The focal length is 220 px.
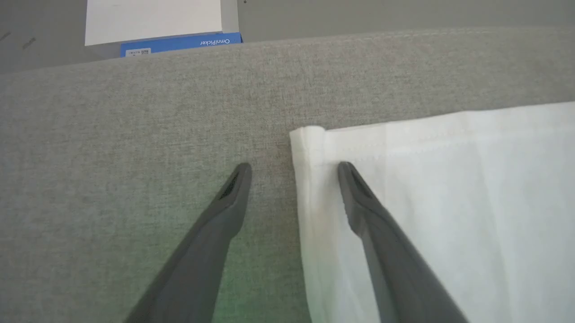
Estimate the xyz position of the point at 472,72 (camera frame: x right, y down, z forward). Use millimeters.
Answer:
(116, -51, 133)

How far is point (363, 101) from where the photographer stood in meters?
0.12

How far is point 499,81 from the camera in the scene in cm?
13.2

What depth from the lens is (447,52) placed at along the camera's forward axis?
14.0cm

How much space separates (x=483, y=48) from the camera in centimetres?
14.1

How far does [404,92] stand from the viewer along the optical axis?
0.424ft

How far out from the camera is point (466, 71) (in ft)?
0.44

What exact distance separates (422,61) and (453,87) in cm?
2.5

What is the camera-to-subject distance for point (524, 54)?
0.467ft

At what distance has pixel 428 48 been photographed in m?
0.14

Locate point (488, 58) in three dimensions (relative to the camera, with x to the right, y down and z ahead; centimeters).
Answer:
(13.3, -6.4, 13.9)

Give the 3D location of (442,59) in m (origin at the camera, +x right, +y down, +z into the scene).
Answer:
(0.099, -0.061, 0.137)

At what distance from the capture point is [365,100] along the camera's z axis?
122mm
